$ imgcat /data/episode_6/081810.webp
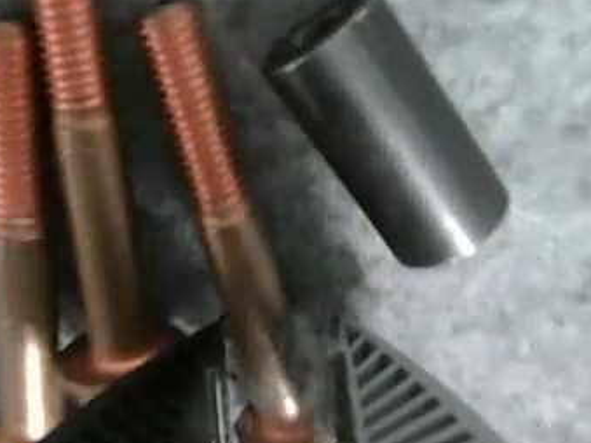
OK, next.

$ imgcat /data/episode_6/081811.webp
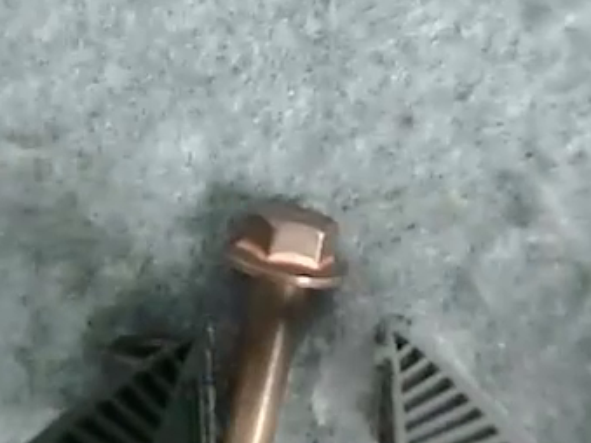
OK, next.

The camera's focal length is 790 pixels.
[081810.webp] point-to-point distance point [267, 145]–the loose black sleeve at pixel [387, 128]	0.02 metres
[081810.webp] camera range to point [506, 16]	0.11 metres
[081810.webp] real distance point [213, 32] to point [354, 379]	0.05 metres
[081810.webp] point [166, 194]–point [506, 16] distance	0.05 metres
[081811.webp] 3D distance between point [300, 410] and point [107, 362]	0.03 metres
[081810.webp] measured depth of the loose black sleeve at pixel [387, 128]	0.10 metres
